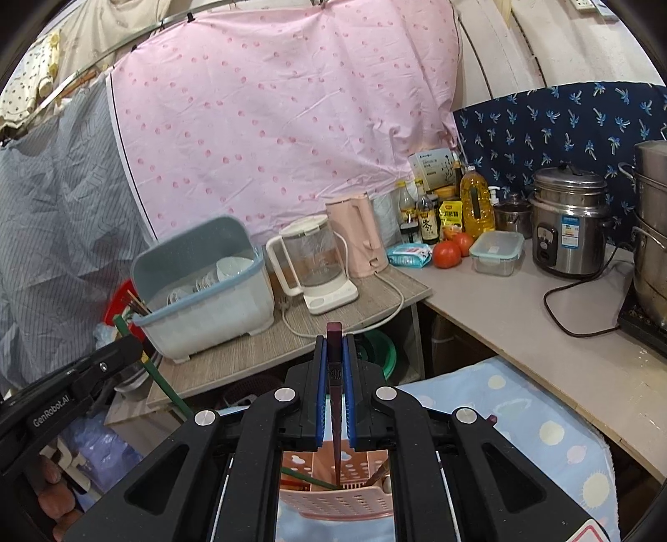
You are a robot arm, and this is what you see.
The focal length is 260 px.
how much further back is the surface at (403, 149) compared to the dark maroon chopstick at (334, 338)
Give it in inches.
32.4 inches
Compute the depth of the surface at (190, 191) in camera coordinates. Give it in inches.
27.7 inches
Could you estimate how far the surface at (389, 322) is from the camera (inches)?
33.3 inches
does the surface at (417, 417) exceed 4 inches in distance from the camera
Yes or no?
no
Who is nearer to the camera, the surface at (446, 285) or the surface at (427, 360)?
the surface at (446, 285)
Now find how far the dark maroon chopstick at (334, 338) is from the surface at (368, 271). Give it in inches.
26.4 inches
